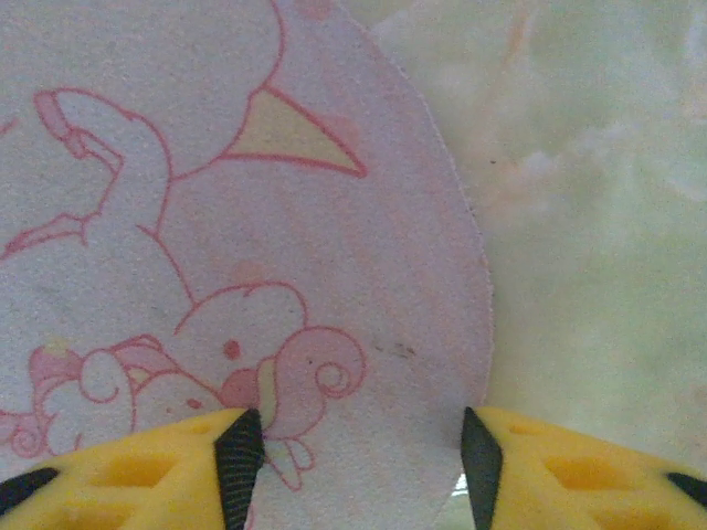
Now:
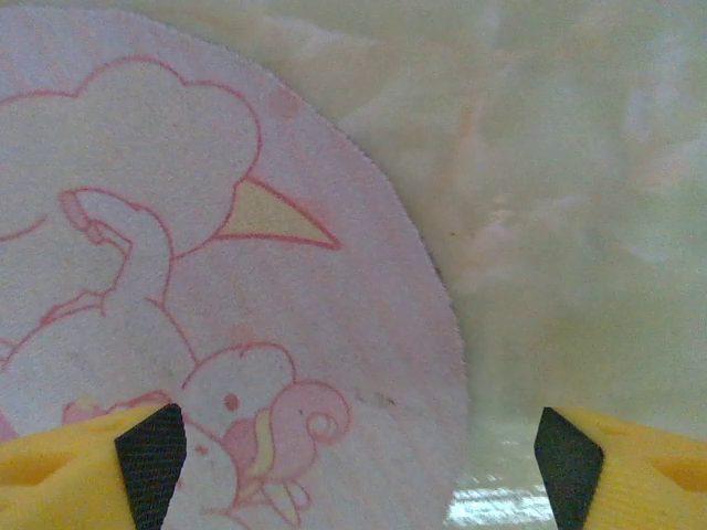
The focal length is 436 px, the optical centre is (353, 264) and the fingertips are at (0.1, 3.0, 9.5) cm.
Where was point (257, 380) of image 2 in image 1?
[263, 325]
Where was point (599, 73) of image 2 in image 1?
out of view
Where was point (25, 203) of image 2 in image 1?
out of view
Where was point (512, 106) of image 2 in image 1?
[568, 19]
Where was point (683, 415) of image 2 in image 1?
out of view
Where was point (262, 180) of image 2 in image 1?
[282, 91]
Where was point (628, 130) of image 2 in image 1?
[685, 56]
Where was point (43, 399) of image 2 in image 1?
[7, 341]
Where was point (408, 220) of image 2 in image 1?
[443, 147]
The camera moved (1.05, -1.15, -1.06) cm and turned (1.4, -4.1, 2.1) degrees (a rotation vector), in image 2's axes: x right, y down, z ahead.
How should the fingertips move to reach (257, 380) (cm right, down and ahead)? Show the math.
Match in image 1: (263, 325)
Lens distortion: small
Without the rotation = (263, 325) rotated by (-1.4, 4.1, -2.1) degrees = (297, 338)
Shift in y = 338 - 380 = -42 px
Pixels from centre = 338 - 264 = 74 px
Depth = (focal length * move down - pixels from centre * move ahead) / shift = (436 * (-1.15) - 74 * (-1.06)) / (-42) = (-501.4 - (-78.44)) / (-42) = -422.96 / (-42) = 10.1 cm
Right of the camera = (x - centre x) * depth / focal length = (257 - 353) * 10.1 / 436 = -2.2 cm
Down from the camera = (y - centre y) * depth / focal length = (380 - 264) * 10.1 / 436 = 2.7 cm
Offset = (right, down, depth) - fingertips = (-2.2, 2.7, 10.1) - (0.1, 3.0, 9.5) = (-2.3, -0.3, 0.6) cm
Between the fingers? maybe
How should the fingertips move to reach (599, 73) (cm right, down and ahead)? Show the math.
Match in image 1: out of view, so can't triangulate
Estimated depth: about 8.3 cm
Right of the camera = (x - centre x) * depth / focal length = (599 - 353) * 8.3 / 436 = 4.7 cm
Down from the camera = (y - centre y) * depth / focal length = (73 - 264) * 8.3 / 436 = -3.6 cm
Offset = (right, down, depth) - fingertips = (4.7, -3.6, 8.3) - (0.1, 3.0, 9.5) = (4.6, -6.6, -1.2) cm
Between the fingers? no
